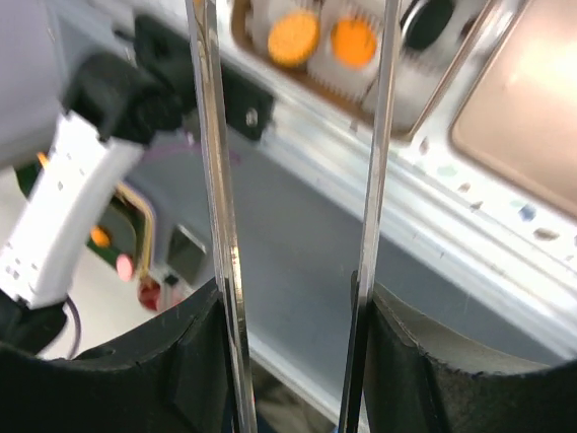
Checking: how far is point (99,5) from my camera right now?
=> 50.6 cm
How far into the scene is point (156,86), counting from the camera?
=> 37.9 cm
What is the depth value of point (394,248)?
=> 44.8 cm
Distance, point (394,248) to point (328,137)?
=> 14.6 cm
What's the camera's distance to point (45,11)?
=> 57.6 cm
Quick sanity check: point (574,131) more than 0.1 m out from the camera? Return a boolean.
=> true
